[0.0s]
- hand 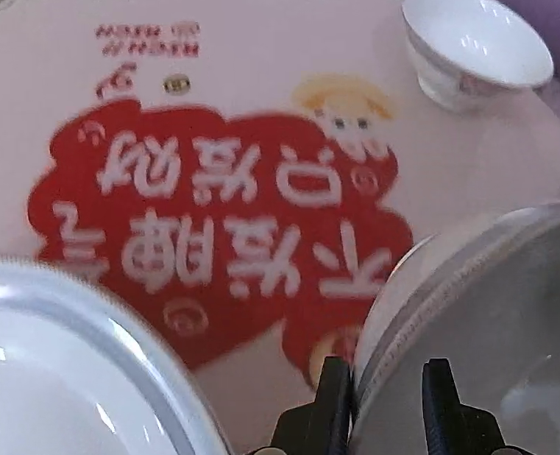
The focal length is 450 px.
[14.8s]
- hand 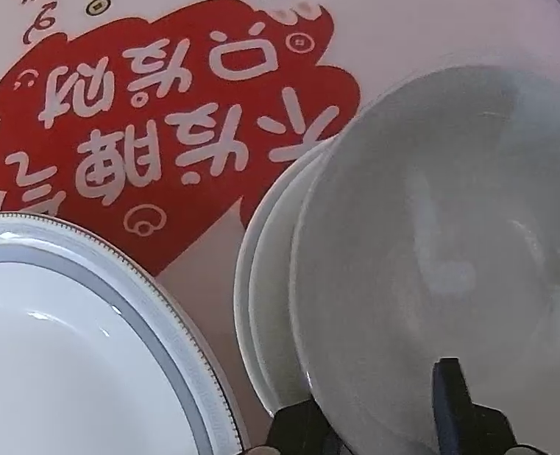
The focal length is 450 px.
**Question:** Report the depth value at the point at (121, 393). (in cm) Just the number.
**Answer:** 20.6

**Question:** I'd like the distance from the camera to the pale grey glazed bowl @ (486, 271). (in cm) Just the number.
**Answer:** 14.6

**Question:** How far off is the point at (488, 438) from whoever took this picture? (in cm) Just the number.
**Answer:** 8.2

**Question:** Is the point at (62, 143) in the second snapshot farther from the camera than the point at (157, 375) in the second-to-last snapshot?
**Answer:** Yes.

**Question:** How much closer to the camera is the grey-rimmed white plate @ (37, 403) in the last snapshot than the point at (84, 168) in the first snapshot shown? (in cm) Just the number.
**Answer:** 9.0

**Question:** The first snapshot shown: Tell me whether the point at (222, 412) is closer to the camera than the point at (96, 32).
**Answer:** Yes.

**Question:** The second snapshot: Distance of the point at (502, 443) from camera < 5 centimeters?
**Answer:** No.

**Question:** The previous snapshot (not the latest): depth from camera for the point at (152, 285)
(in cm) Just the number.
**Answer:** 25.8

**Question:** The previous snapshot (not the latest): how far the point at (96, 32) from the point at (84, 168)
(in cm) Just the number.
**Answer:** 14.6

